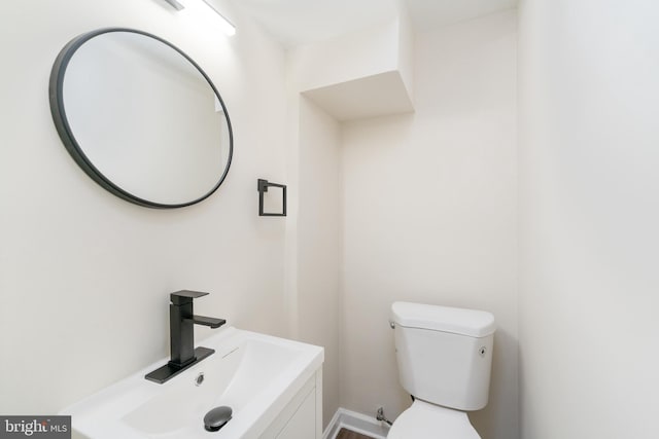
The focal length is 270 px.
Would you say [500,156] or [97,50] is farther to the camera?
[500,156]

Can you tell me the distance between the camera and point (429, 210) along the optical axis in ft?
5.35

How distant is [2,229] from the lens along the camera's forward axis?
57cm

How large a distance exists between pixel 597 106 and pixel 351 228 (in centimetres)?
139

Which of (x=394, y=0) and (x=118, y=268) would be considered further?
(x=394, y=0)

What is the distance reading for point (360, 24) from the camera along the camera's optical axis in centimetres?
126

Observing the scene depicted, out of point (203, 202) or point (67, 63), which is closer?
point (67, 63)

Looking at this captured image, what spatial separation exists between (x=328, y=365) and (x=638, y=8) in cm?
190

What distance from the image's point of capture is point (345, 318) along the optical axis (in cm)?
188

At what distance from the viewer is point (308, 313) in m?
1.55

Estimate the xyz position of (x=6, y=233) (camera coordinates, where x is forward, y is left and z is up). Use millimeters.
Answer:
(574, 691, -31)

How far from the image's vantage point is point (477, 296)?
1.52 m

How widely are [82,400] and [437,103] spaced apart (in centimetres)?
196

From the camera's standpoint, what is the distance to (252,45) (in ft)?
4.16

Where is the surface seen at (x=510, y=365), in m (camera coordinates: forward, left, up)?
(1.46, -0.99, -0.80)

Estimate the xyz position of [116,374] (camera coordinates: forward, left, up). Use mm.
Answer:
(759, 603, -441)

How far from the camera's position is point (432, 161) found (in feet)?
5.32

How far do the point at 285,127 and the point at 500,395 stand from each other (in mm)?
1908

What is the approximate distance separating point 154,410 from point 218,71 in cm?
118

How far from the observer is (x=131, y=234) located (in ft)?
2.62

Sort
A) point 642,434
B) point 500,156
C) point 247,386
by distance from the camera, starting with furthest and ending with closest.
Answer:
point 500,156
point 247,386
point 642,434

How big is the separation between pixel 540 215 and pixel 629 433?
73 centimetres

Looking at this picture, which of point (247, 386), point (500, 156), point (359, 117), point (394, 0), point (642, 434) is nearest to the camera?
point (642, 434)
